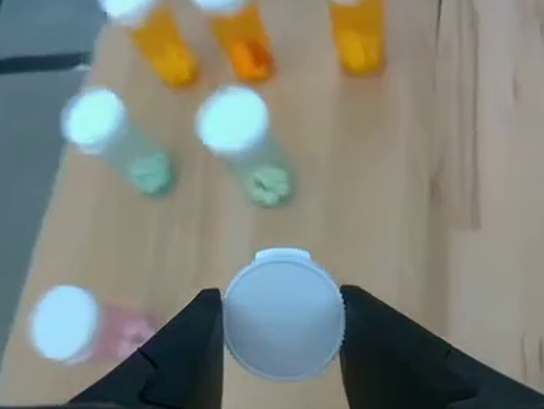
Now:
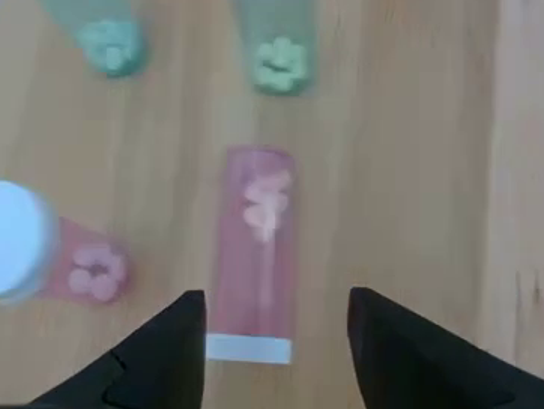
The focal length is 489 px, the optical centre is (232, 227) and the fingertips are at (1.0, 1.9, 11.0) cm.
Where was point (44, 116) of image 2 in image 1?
[103, 227]
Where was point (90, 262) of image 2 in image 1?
[132, 333]
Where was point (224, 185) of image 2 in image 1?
[229, 275]
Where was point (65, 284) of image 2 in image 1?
[114, 351]
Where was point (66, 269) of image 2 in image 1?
[114, 340]
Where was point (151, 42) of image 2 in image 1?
[178, 169]
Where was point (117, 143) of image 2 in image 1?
[153, 245]
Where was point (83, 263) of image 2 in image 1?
[127, 335]
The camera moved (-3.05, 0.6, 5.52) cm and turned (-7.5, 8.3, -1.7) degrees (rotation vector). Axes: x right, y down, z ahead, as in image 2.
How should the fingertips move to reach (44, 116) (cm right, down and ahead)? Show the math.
In image 1: (103, 227)
Lens distortion: small
Corrected for the turn = (103, 227) rotated by (7.5, -8.3, 1.7) degrees = (23, 156)
Parallax in y = 156 - 116 = 40 px
Pixels from centre = 156 - 227 = -71 px
Depth = (focal length · move down - pixels from centre · move ahead) / parallax = (489 · 0.6 - (-71) · 5.52) / 40 = (293.4 - (-391.92)) / 40 = 685.32 / 40 = 17.1 cm
Right of the camera = (x - centre x) · depth / focal length = (44 - 232) · 17.1 / 489 = -6.6 cm
Down from the camera = (y - centre y) · depth / focal length = (116 - 227) · 17.1 / 489 = -3.9 cm
From the fingertips = (right, down, depth) - fingertips = (-6.6, -3.9, 17.1) - (1.0, 1.9, 11.0) = (-7.6, -5.8, 6.1) cm
Is that point where the fingertips would close? no
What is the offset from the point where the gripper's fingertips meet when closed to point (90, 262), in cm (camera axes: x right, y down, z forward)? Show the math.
In image 1: (132, 333)
Lens distortion: small
Corrected for the turn = (132, 333) rotated by (7.5, -8.3, 1.7) degrees = (56, 266)
Parallax in x = 56 - 90 = -34 px
Pixels from centre = 56 - 232 = -176 px
Depth = (focal length · move right - pixels from centre · move ahead) / parallax = (489 · (-3.05) - (-176) · 5.52) / (-34) = (-1491.45 - (-971.52)) / (-34) = -519.93 / (-34) = 15.3 cm
Right of the camera = (x - centre x) · depth / focal length = (90 - 232) · 15.3 / 489 = -4.4 cm
Down from the camera = (y - centre y) · depth / focal length = (262 - 227) · 15.3 / 489 = 1.1 cm
From the fingertips = (right, down, depth) - fingertips = (-4.4, 1.1, 15.3) - (1.0, 1.9, 11.0) = (-5.4, -0.8, 4.3) cm
Is that point where the fingertips would close? no
